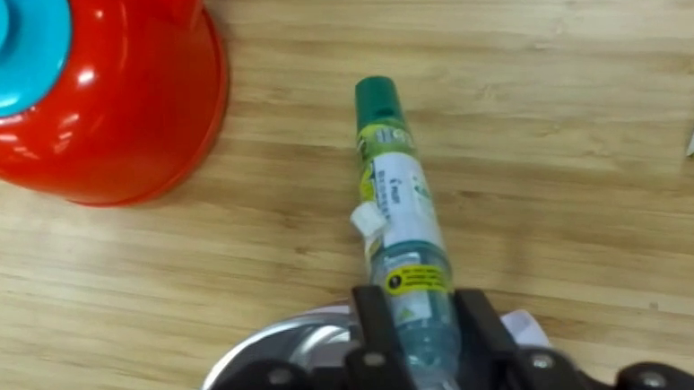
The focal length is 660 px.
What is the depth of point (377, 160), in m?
0.200
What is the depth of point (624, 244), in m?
0.256
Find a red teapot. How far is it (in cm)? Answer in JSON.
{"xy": [72, 90], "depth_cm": 22.5}
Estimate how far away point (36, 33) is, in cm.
21.9
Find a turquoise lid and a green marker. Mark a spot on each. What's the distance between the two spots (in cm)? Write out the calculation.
Turquoise lid: pixel (0, 18), depth ~ 21.4 cm
Green marker: pixel (410, 271), depth ~ 16.6 cm
Gap across the image ~ 14.9 cm
Depth gap = 21.4 - 16.6 = 4.8 cm
Total distance = sqrt(gap across the image**2 + depth gap**2) = sqrt(14.9**2 + 4.8**2) = 15.7 cm
